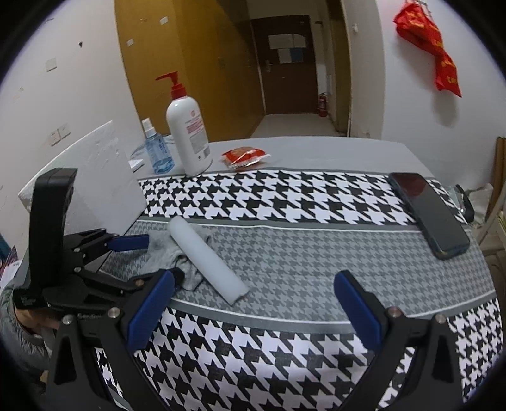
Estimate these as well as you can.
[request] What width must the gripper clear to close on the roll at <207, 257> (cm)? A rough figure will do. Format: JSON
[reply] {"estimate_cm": 2}
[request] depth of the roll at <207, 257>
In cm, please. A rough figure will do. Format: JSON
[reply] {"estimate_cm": 17}
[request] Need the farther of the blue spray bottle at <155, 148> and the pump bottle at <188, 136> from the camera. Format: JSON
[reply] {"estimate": "blue spray bottle"}
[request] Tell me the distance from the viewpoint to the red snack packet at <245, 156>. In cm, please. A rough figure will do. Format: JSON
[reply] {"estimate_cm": 32}
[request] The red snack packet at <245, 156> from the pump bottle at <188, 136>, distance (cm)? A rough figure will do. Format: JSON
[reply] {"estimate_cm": 11}
